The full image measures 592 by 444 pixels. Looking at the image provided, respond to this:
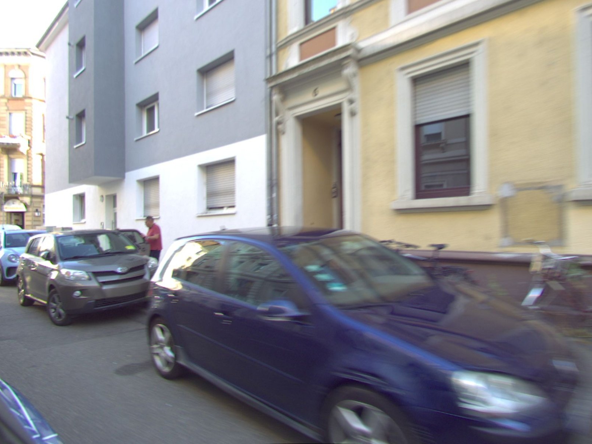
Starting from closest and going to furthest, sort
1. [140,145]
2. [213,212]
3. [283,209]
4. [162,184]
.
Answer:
[283,209] → [213,212] → [162,184] → [140,145]

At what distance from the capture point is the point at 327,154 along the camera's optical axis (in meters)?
8.71

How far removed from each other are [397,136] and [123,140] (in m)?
11.2

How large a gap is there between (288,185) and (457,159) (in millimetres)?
4954

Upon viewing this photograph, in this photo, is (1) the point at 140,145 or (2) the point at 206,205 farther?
(1) the point at 140,145

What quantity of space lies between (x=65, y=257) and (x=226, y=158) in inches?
167

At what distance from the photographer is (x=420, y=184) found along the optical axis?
6.06 meters

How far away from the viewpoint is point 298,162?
25.7ft

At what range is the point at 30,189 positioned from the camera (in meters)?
32.6

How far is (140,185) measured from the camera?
43.7 ft

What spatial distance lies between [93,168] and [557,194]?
13.6m

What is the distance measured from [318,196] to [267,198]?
1.14m

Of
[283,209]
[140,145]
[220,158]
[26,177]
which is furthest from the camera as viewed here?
[26,177]

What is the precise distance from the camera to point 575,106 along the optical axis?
174 inches

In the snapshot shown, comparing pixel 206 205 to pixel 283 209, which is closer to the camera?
pixel 283 209

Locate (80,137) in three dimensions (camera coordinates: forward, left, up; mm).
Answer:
(14636, 8276, 3160)

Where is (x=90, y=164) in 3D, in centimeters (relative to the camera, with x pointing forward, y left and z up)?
(1337, 722, 198)

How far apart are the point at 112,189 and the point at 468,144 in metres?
12.9

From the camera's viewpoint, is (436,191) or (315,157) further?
(315,157)

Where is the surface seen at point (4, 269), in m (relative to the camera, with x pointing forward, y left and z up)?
(10.45, 7.94, -1.26)

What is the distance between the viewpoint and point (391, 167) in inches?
244

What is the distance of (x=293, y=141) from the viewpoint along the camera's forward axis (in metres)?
7.81

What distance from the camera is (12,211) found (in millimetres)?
32455
